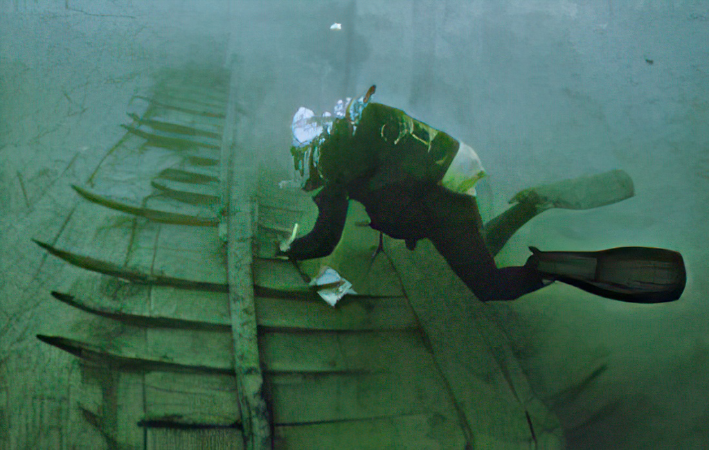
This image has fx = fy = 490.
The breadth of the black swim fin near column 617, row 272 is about 0.20m.
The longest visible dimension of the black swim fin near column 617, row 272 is 0.61m.
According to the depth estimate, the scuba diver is 2.04m from the camera.
